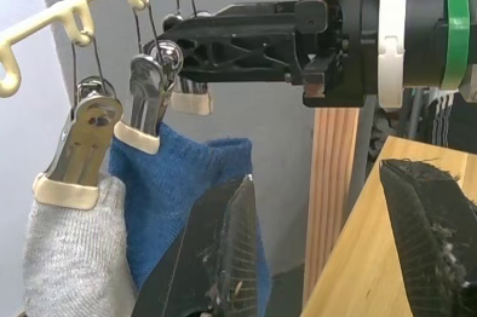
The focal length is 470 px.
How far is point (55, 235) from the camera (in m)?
0.156
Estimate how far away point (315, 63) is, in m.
0.195
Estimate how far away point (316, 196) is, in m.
0.589
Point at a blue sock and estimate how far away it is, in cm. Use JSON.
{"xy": [165, 182], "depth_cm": 19.5}
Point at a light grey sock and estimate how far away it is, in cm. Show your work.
Position in the image: (79, 287)
Endpoints: (24, 286), (131, 281)
Size in pixels = √((131 − 24)² + (286 − 281)²) = 107 px
True size ≈ 3.5 cm
Depth = focal length × true size / size in pixels = 470 × 3.5 / 107 = 15.4 cm
